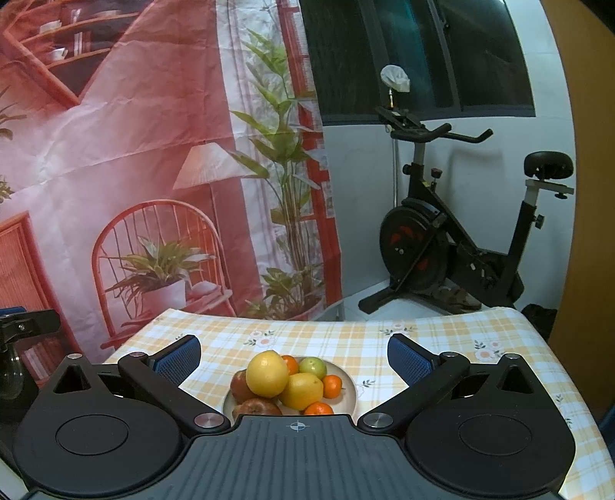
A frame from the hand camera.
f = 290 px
[INFO] the spot at x=419, y=79 to the plate at x=348, y=398 dist: 186.1 cm
[INFO] distance the spot at x=539, y=278 to the spot at x=352, y=398: 123.3 cm
[INFO] the plate at x=348, y=398 z-depth: 37.8 cm
[INFO] the spot at x=99, y=63 depth: 49.0 cm
[INFO] larger camera distance the spot at x=242, y=42 or the spot at x=419, y=79: The spot at x=419, y=79
[INFO] the spot at x=352, y=398 compared to the spot at x=539, y=278, nearer: The spot at x=352, y=398
[INFO] point-to-point distance the spot at x=242, y=42–the spot at x=119, y=310: 94.6 cm
[INFO] Euclidean distance the spot at x=221, y=299 to the spot at x=99, y=63: 84.3 cm
